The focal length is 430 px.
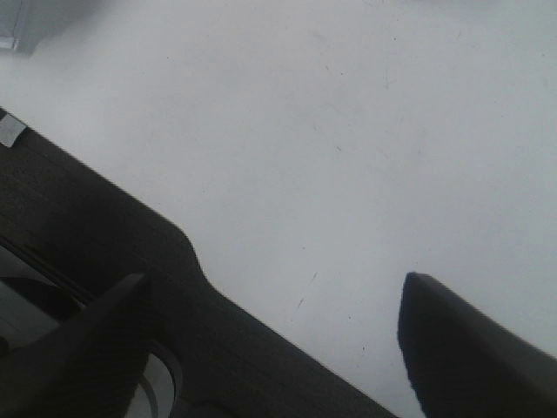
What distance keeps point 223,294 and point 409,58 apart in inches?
11.15

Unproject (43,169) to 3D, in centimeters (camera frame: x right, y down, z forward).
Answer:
(-58.6, -5.7, 109.4)

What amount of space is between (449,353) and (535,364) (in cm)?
2.0

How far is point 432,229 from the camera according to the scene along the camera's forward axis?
383 millimetres

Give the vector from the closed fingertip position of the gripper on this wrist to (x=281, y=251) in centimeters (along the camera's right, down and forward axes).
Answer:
(0.3, 1.9, 24.8)

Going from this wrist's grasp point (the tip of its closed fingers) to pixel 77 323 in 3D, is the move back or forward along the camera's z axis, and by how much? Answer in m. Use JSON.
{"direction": "back", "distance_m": 0.031}

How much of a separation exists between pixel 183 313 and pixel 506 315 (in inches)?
32.33

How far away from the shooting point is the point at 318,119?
40.1 centimetres

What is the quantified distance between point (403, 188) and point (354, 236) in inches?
2.51

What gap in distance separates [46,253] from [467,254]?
991 mm

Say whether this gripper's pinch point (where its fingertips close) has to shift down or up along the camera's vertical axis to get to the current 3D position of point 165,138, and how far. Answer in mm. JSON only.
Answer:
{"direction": "up", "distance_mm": 79}

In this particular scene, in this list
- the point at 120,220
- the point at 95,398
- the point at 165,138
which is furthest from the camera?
the point at 120,220

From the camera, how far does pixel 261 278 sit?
36.2 centimetres

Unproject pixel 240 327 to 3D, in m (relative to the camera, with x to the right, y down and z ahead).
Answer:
(-0.090, 0.326, 1.050)

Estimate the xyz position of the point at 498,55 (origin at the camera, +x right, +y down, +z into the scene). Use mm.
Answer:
(218, -136, 435)

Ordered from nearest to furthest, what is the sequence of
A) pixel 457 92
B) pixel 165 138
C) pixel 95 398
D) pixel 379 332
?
pixel 95 398 < pixel 379 332 < pixel 165 138 < pixel 457 92

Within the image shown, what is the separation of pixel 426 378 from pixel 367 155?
0.30 metres

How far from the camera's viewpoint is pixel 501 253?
382 millimetres

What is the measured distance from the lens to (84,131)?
38.2cm

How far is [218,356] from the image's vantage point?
103.5cm

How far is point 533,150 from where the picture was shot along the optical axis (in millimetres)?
412

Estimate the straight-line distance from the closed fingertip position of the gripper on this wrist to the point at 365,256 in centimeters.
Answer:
26.3

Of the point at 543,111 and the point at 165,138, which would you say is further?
the point at 543,111

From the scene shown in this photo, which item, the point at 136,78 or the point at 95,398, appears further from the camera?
the point at 136,78

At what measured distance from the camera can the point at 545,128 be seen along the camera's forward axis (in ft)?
1.37

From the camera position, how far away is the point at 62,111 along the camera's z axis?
385 mm

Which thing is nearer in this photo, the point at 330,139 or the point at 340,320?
the point at 340,320
